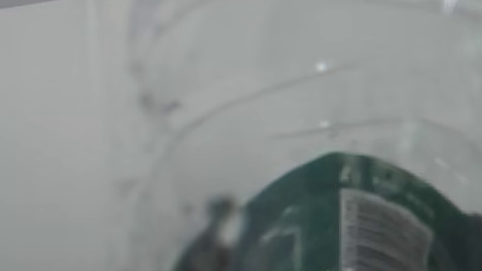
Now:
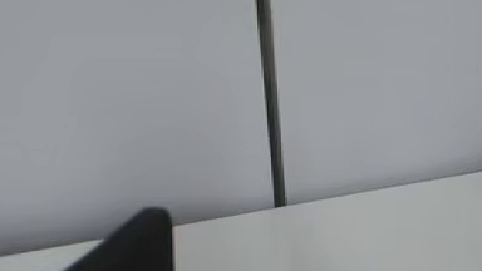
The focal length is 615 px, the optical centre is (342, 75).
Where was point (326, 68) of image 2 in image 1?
out of view
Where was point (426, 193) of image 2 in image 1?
out of view
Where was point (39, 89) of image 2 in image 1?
out of view
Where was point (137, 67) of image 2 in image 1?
out of view
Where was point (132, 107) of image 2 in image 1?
out of view
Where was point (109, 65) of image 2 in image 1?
out of view
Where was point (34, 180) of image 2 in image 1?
out of view
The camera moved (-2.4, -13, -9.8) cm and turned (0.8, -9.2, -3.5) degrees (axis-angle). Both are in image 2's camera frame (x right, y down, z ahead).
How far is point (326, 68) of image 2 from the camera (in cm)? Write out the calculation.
Match in image 1: out of view, so can't triangulate
Depth by eye ≈ 36.5 cm
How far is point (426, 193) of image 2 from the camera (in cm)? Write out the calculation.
Match in image 1: out of view, so can't triangulate
Depth by eye ≈ 42.6 cm
